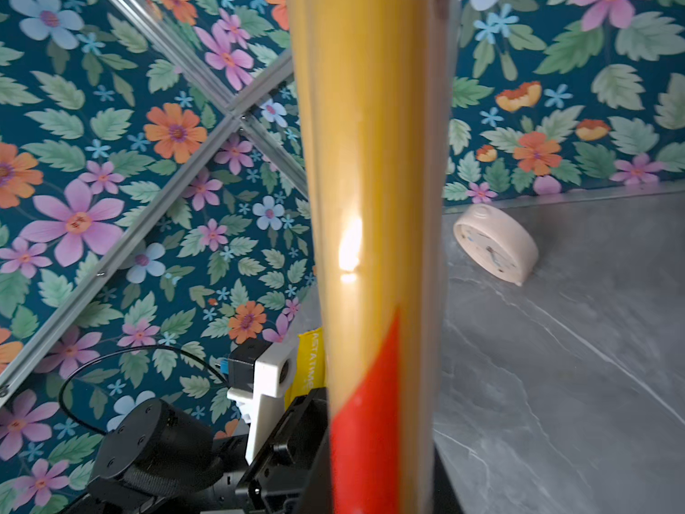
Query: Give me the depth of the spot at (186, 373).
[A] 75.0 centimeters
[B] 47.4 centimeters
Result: [A]
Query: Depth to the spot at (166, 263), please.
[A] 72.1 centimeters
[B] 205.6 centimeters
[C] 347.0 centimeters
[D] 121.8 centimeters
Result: [A]
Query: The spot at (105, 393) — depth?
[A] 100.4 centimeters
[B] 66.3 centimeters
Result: [B]
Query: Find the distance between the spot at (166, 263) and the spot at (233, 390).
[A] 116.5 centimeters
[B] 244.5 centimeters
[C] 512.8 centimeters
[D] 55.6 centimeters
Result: [D]
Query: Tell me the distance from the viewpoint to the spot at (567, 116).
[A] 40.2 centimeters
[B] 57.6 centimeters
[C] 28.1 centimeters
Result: [A]
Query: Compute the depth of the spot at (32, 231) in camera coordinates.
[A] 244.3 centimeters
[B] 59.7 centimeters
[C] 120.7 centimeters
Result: [B]
